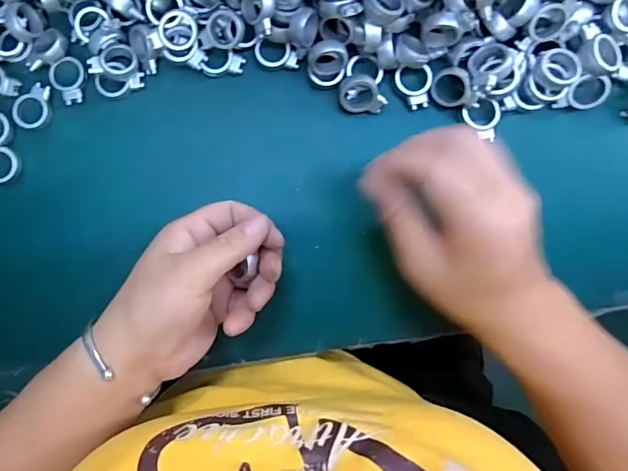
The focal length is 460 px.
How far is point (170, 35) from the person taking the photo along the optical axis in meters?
0.298

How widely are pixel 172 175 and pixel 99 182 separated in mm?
55

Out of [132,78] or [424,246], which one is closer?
[424,246]

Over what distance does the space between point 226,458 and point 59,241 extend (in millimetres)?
207

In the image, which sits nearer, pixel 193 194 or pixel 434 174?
pixel 434 174

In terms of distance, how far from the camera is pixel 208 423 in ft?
0.791

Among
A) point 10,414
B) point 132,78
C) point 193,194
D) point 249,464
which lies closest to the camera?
point 249,464

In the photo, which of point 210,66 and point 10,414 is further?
point 210,66

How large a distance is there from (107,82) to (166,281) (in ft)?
0.536

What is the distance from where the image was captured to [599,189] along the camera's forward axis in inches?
14.22

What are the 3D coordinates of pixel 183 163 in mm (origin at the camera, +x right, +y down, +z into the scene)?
(-100, -55, 334)

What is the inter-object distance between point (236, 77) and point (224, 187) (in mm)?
81

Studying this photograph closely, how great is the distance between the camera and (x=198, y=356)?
279 millimetres

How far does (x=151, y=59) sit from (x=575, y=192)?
317 mm

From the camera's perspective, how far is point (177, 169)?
33.4 cm

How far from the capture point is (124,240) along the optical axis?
0.336m

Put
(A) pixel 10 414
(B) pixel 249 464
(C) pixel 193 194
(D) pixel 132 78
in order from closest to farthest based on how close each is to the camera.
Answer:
(B) pixel 249 464, (A) pixel 10 414, (D) pixel 132 78, (C) pixel 193 194

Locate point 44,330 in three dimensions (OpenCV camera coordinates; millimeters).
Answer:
(-206, 71, 335)

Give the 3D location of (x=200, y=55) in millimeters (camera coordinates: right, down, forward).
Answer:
(-80, -127, 305)

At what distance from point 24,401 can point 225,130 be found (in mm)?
212

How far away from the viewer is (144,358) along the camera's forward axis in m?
0.245

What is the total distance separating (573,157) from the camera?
0.360 metres

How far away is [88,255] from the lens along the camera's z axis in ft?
1.091
